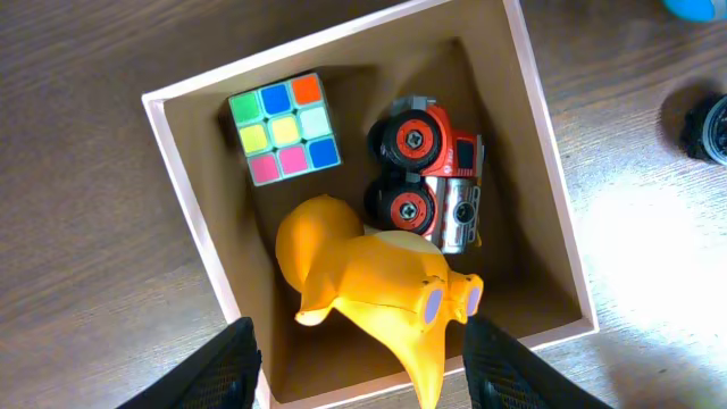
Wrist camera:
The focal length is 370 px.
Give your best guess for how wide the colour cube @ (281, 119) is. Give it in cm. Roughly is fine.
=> 6 cm
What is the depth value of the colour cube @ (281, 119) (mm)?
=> 224 mm
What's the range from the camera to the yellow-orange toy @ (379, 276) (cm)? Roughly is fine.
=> 20 cm
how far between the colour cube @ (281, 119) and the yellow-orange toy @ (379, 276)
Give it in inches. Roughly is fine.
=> 4 in
